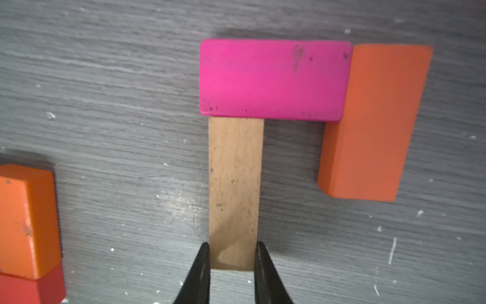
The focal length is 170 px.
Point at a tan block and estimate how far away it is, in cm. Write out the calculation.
Position in the image: (236, 184)
Edge pixels: (230, 269), (236, 117)
Apparent span = sqrt((236 - 230)**2 + (269 - 117)**2) = 152 px
Actual span ~ 7.0 cm
Distance from the camera = focal length * actual span / apparent span = 170 * 7.0 / 152 = 7.8 cm
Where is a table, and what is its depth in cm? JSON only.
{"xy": [105, 105], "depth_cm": 9.0}
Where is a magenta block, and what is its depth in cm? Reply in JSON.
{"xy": [274, 79], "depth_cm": 6.8}
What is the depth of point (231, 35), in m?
0.079
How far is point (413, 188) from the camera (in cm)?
8.8
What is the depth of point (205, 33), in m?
0.080
